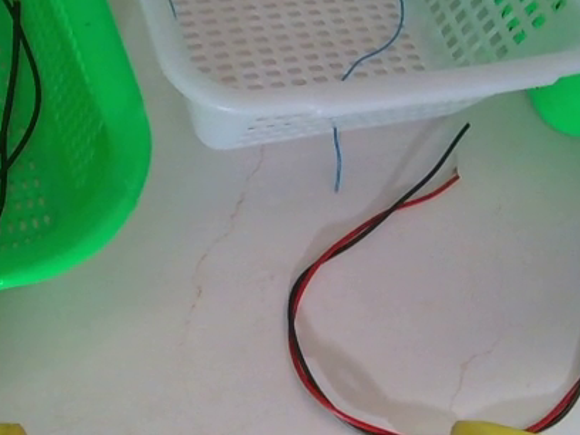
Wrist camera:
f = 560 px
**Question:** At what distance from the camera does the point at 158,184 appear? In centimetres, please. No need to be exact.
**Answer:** 33 centimetres

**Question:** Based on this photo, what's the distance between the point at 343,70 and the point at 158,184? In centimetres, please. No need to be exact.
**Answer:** 16 centimetres

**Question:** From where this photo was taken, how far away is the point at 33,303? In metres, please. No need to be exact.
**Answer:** 0.28 metres

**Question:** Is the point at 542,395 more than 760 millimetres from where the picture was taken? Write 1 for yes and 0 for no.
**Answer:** 0

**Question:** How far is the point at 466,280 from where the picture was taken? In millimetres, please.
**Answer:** 364 millimetres

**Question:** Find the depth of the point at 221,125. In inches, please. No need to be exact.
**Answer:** 12 inches

